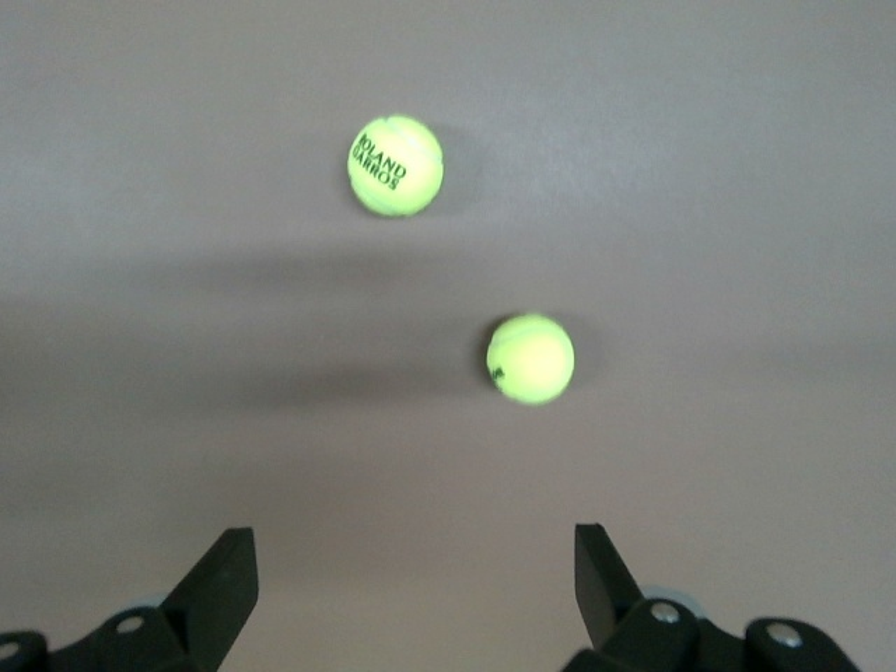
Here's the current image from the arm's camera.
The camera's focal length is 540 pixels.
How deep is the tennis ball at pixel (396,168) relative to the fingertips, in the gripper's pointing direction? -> 21.7 centimetres forward.
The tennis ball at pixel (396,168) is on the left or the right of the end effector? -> Easy: left.
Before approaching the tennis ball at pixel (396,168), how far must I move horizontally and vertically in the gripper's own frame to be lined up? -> Shift 2.3 centimetres left and 14.9 centimetres up.
